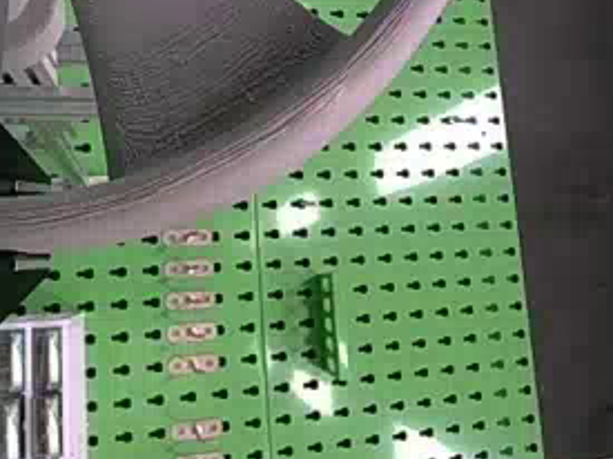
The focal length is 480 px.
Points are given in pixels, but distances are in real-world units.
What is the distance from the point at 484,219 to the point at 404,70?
312mm

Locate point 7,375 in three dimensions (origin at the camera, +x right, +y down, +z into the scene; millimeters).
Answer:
(-351, 173, 524)

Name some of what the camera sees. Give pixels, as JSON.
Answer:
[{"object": "wheel", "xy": [215, 181]}]

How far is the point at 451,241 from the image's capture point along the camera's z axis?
904mm

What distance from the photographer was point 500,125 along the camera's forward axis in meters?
0.967

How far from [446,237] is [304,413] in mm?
398

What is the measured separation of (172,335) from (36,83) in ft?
1.601

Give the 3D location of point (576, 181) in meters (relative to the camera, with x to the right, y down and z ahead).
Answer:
(0.570, -0.103, 1.104)

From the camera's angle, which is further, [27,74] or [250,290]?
[250,290]

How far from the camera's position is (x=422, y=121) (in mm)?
922

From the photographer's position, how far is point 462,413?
34.03 inches

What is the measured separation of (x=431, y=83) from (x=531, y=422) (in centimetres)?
63.5

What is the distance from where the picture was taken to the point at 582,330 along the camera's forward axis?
106.6 cm

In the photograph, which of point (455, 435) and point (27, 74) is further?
point (455, 435)

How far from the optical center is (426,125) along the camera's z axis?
0.917 m

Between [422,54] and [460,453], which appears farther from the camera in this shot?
[422,54]

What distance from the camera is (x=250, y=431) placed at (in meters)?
0.750

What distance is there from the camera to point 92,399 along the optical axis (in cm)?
68.3
